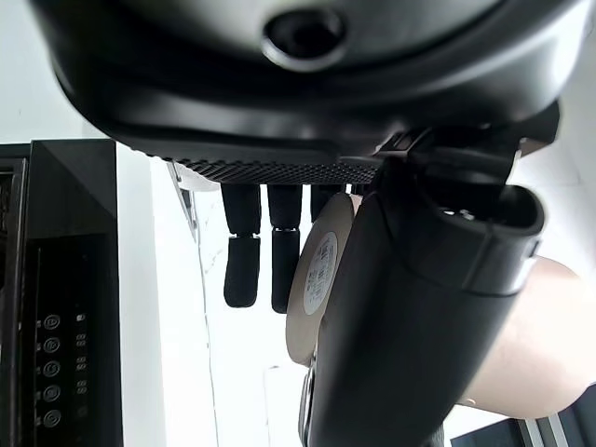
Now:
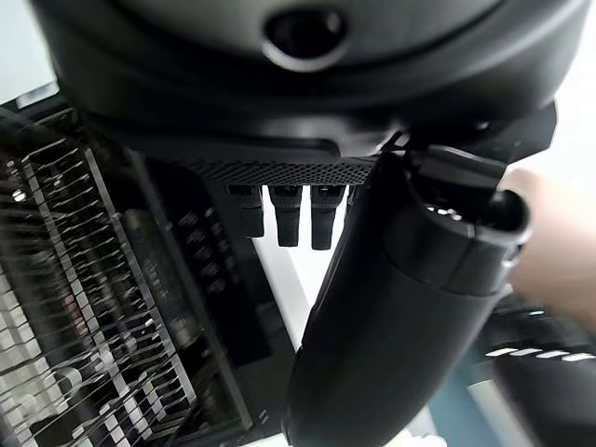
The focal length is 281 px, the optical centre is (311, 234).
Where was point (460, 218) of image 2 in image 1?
on the gripper
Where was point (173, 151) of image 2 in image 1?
on the gripper
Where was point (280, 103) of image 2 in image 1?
on the gripper
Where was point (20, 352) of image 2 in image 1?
out of view
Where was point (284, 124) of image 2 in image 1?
on the gripper
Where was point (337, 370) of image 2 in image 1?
on the gripper
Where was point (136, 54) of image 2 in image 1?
on the gripper
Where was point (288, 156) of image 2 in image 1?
on the gripper
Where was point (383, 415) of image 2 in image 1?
on the gripper
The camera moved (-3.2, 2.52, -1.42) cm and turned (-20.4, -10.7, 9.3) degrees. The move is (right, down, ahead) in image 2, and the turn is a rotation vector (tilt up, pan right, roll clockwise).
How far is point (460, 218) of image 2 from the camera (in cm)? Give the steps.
Match in image 1: it moves with the camera, so can't triangulate
Estimated depth ≈ 6.0 cm
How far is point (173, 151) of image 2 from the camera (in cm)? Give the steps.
Match in image 1: it moves with the camera, so can't triangulate
Estimated depth ≈ 5.8 cm
